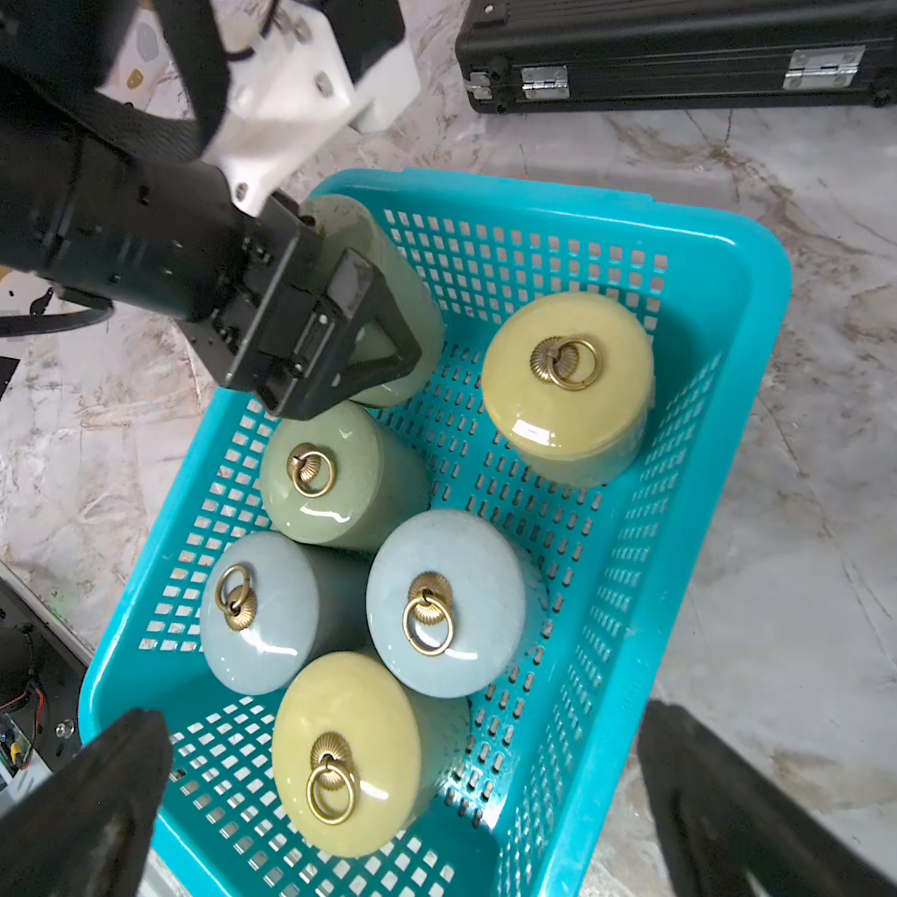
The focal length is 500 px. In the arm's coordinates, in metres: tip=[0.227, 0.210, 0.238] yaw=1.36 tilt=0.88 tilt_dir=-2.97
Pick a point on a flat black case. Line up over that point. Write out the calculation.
Flat black case: pixel (709, 48)
Where the gripper would land: (566, 668)
Gap right in the image: about 0.119 m
Gap up in the image: about 0.326 m
Image right, in the arm's axes = (cos(yaw), sin(yaw)) = (cos(1.36), sin(1.36)) = (0.209, 0.978)
Image up, in the arm's axes = (-sin(yaw), cos(yaw)) = (-0.978, 0.209)
Move = gap right * image right + gap up * image up = 0.119 * (0.209, 0.978) + 0.326 * (-0.978, 0.209) = (-0.294, 0.185) m
Goal = tip + move = (0.227, 0.210) + (-0.294, 0.185) = (-0.067, 0.395) m
Distance to move = sqrt((-0.294)^2 + 0.185^2) = 0.347 m
Lined up already (within 0.02 m)? 0.347 >= 0.02, so no
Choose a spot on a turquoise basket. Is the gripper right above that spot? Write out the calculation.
Turquoise basket: pixel (765, 257)
Where the gripper would land: (566, 668)
Gap right in the image: about 0.105 m
Gap up in the image: about 0.151 m
Image right, in the arm's axes = (cos(yaw), sin(yaw)) = (cos(1.36), sin(1.36)) = (0.209, 0.978)
Image up, in the arm's axes = (-sin(yaw), cos(yaw)) = (-0.978, 0.209)
Move = gap right * image right + gap up * image up = 0.105 * (0.209, 0.978) + 0.151 * (-0.978, 0.209) = (-0.126, 0.134) m
Goal = tip + move = (0.227, 0.210) + (-0.126, 0.134) = (0.101, 0.344) m
Distance to move = sqrt((-0.126)^2 + 0.134^2) = 0.184 m
Lined up (within 0.02 m)? 0.184 >= 0.02, so no
